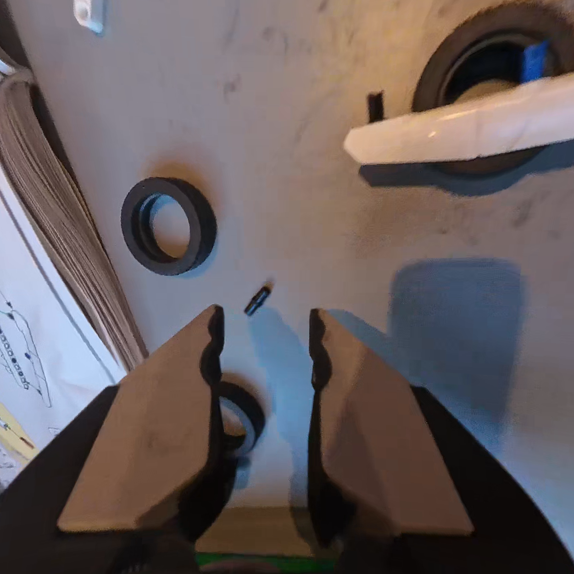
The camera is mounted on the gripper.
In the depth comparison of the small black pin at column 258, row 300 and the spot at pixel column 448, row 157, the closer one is the spot at pixel column 448, row 157.
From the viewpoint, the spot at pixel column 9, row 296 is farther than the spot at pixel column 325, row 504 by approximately 11 cm.
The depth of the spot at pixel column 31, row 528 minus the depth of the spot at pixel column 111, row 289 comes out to -14 cm.
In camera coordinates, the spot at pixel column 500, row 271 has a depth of 15 cm.
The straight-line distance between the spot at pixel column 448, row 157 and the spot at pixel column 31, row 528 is 14 cm.
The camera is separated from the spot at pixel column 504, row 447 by 16 cm.
